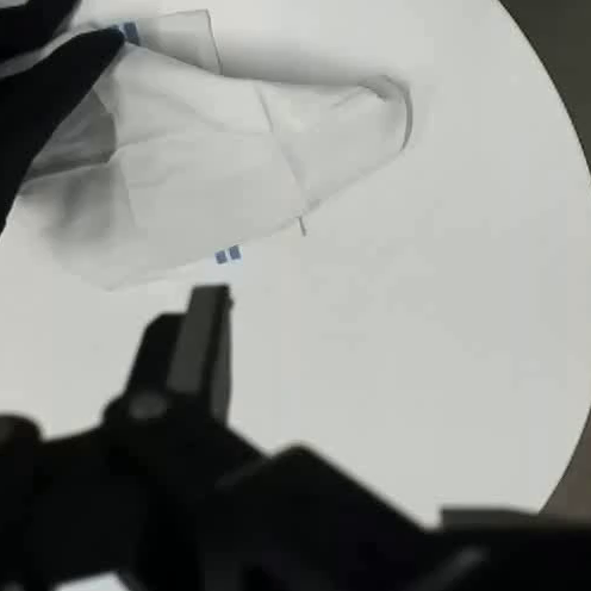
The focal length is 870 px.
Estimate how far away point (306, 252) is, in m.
0.802
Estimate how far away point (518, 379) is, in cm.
82.2
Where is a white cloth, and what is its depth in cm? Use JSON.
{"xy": [191, 156], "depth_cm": 75.3}
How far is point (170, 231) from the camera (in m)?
0.769
